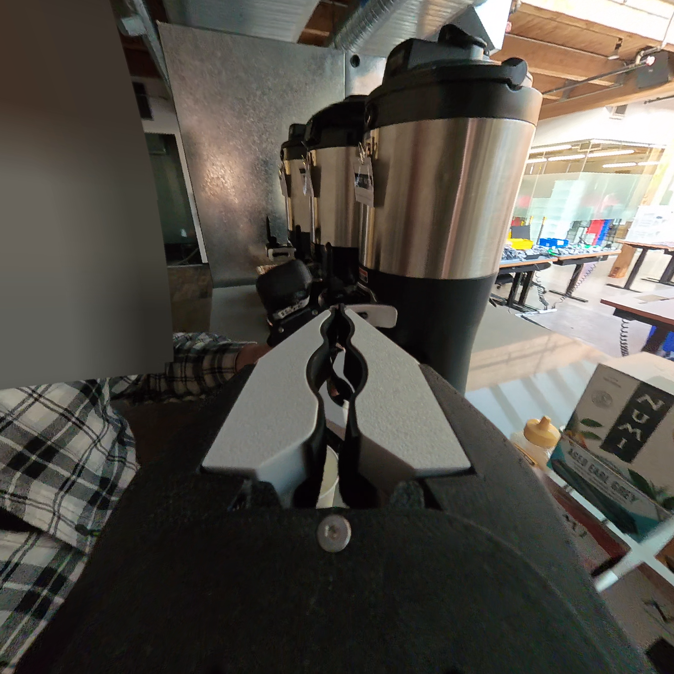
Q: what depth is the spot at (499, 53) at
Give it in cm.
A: 392.8
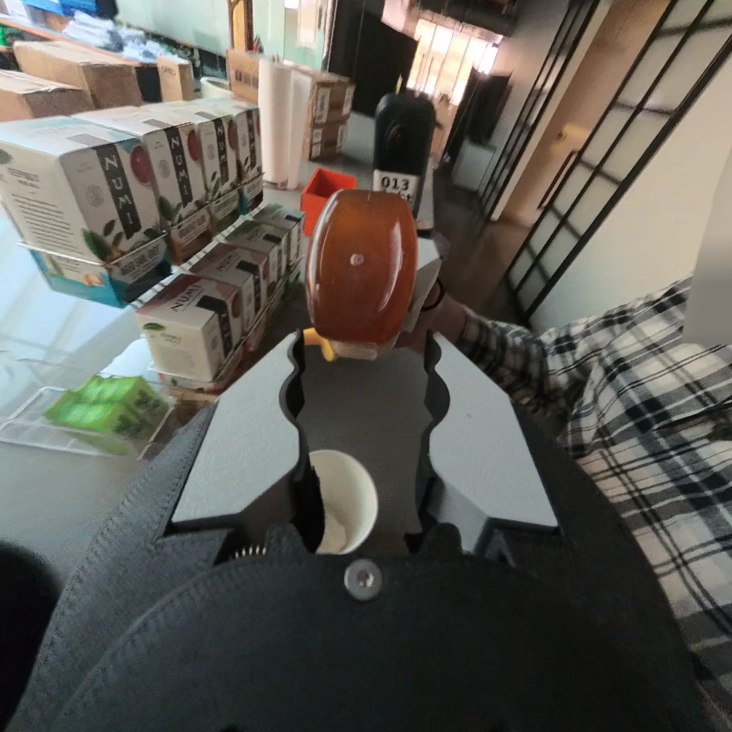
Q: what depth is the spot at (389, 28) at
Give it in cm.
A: 386.0
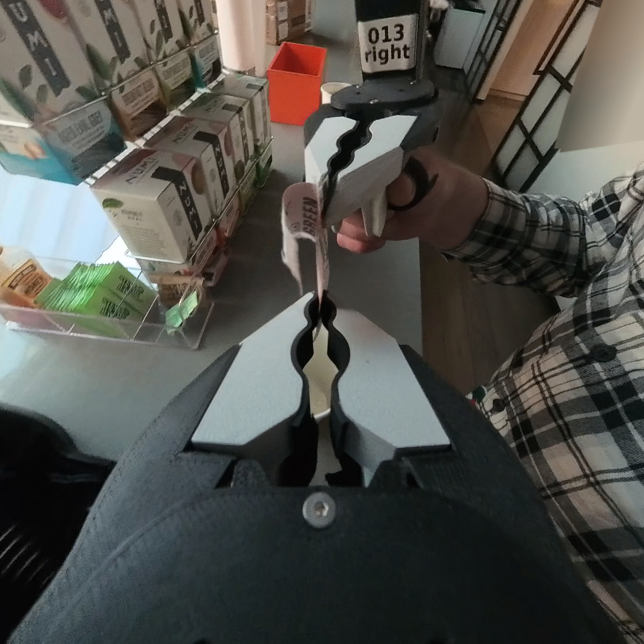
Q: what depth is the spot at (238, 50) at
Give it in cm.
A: 81.0
